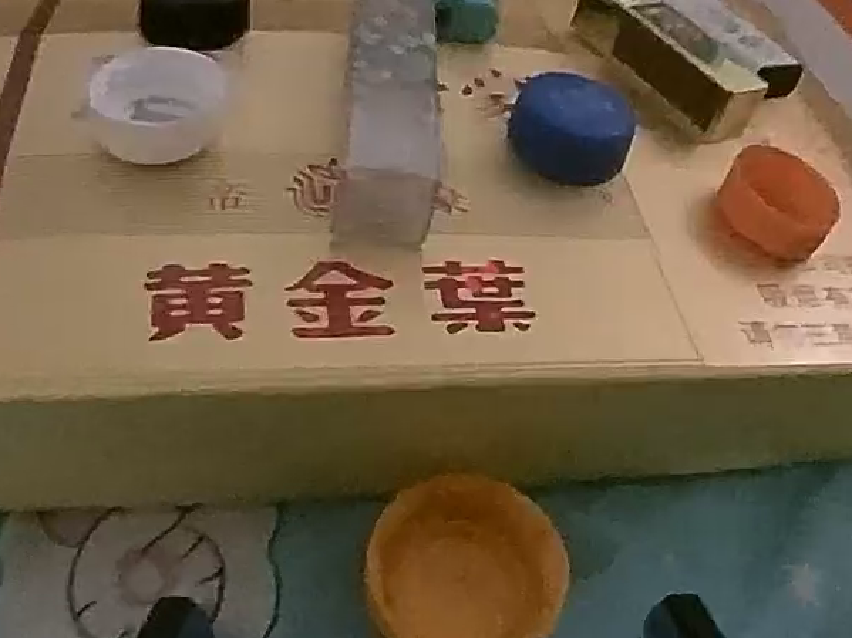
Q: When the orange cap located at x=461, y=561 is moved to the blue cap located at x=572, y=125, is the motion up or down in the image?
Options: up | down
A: up
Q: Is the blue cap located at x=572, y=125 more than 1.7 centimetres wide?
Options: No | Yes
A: Yes
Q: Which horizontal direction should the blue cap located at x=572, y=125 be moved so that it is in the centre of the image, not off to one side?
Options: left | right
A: left
